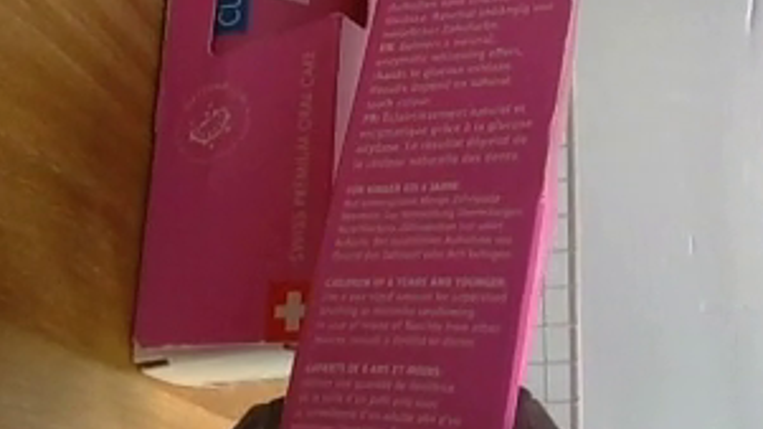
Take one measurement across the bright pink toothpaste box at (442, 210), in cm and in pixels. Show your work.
Real size ~ 3.1 cm
Edge pixels: (335, 191), (552, 230)
Apparent size = sqrt((552 - 335)**2 + (230 - 191)**2) = 220 px
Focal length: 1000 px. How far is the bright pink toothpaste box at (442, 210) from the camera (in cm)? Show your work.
Distance = focal length * real size / apparent size = 1000 * 3.1 / 220 = 14.1 cm
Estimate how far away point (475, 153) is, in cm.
13.6
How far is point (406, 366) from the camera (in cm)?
12.8
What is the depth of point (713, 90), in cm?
48.2
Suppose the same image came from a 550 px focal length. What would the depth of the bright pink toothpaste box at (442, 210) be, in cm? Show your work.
Distance = focal length * real size / apparent size = 550 * 3.1 / 220 = 7.8 cm
